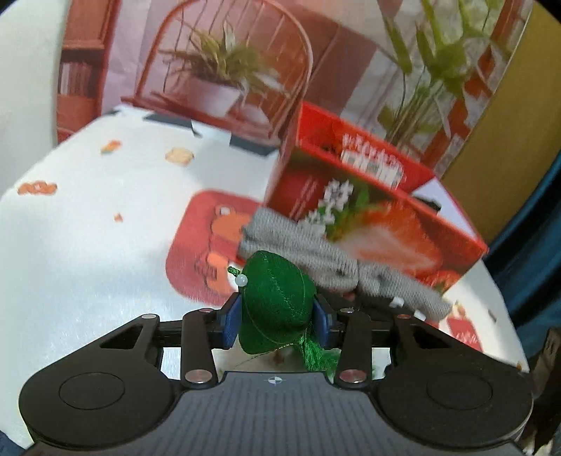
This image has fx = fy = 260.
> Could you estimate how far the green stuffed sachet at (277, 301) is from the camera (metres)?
about 0.128 metres
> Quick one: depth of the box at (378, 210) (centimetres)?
about 27.1 centimetres
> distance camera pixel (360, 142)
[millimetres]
about 440 millimetres
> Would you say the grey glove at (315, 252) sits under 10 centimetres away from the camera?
no
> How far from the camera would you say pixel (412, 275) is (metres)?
about 0.325 metres
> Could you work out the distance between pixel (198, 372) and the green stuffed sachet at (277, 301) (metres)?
about 0.070 metres
